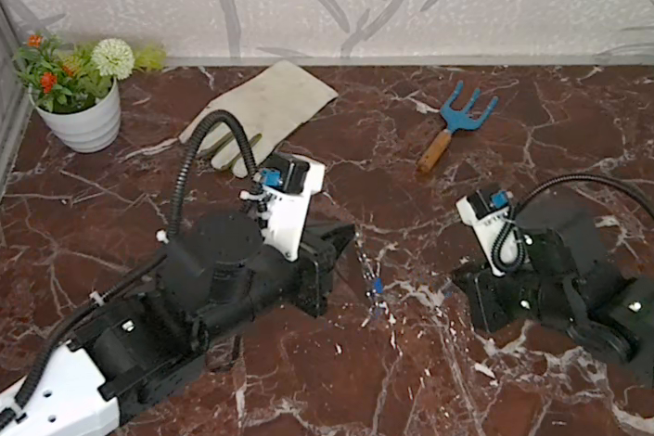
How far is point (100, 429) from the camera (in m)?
0.502
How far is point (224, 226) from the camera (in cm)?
54.3
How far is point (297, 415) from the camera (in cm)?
85.1
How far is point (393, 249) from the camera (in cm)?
100.4
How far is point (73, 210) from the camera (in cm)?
104.9
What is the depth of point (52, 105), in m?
1.021
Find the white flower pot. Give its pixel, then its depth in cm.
(95, 127), 105.9 cm
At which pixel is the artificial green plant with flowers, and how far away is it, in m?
(55, 83), 0.995 m
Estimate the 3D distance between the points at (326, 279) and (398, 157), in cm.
52.1
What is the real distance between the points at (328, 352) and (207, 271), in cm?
45.2
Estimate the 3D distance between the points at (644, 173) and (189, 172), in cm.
84.7
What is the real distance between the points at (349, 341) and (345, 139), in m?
0.348
